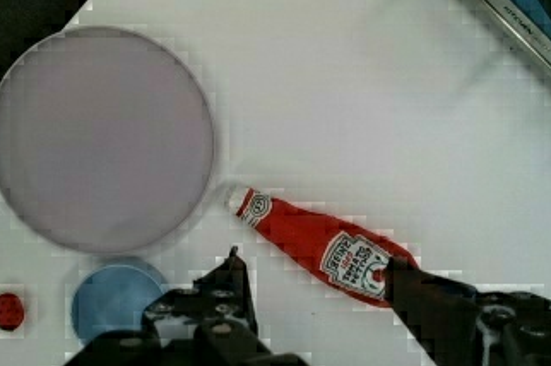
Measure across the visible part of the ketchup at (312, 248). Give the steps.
Real span ≈ 6.4 cm
Edges: (303, 268), (329, 216)
Apparent span = √((329 - 303)² + (268 - 216)²) = 58 px
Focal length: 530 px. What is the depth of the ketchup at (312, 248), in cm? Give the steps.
Distance = focal length · real span / apparent span = 530 · 6.4 / 58 = 58.5 cm
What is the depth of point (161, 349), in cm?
10.8
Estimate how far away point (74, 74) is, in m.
0.597
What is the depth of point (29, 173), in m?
0.591
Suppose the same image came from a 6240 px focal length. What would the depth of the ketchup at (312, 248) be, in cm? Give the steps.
Distance = focal length · real span / apparent span = 6240 · 6.4 / 58 = 688.6 cm
